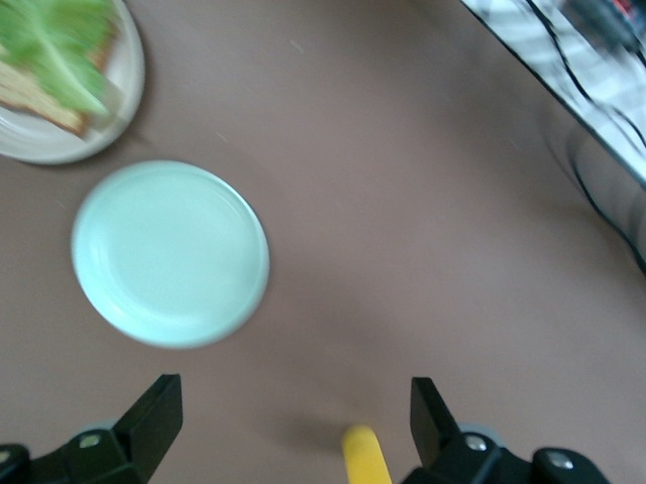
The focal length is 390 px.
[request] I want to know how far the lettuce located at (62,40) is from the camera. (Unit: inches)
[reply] About 13.9 in.
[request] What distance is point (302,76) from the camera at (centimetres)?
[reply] About 42.1 cm.
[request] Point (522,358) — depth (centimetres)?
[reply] About 51.7 cm.
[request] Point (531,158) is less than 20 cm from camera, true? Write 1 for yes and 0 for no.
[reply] 0
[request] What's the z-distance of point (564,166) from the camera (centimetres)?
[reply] About 47.4 cm.
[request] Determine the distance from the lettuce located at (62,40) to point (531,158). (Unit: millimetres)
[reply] About 509 mm.
